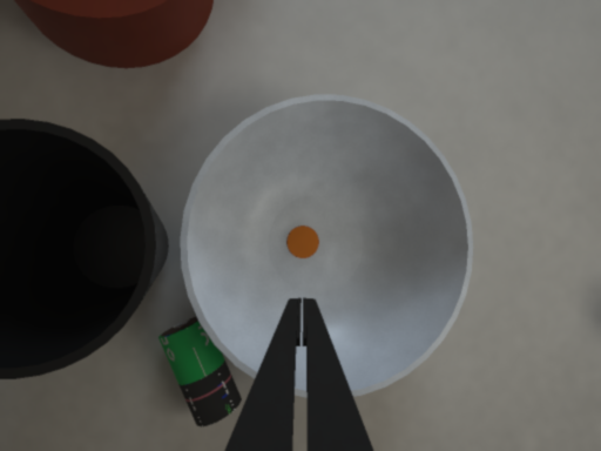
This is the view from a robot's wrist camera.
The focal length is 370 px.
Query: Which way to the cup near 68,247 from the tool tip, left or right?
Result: Looks like left.
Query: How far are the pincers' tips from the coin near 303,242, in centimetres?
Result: approx 5.9 centimetres
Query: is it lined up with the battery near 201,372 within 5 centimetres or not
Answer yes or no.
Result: no
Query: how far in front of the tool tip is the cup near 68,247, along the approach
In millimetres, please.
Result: Still 31 millimetres.
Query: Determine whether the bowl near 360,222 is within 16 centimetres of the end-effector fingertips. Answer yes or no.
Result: yes
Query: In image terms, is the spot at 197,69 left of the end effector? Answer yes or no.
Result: yes
